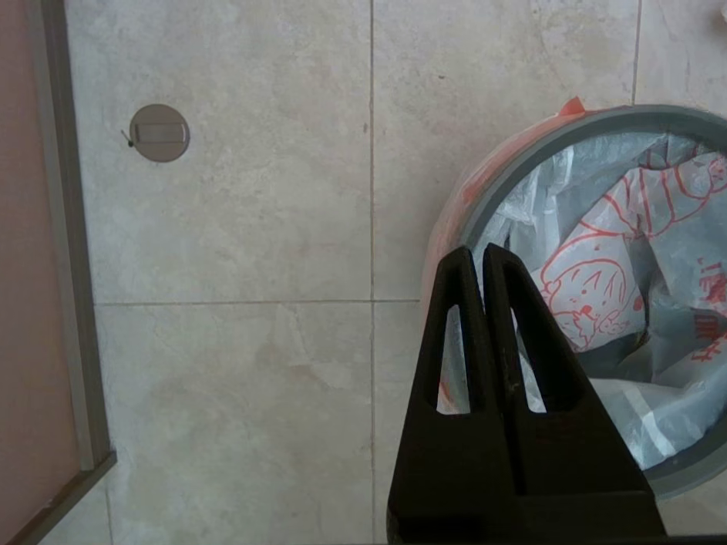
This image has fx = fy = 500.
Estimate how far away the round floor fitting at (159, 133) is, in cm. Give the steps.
Real span ≈ 6.0 cm
Edge pixels: (143, 155), (176, 110)
Span in pixels = √((176 − 143)² + (155 − 110)²) = 56 px
Depth = focal length × real span ÷ span in pixels = 500 × 6.0 ÷ 56 = 53.6 cm
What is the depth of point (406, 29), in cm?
56.4
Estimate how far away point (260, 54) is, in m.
0.54
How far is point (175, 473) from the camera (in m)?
0.59
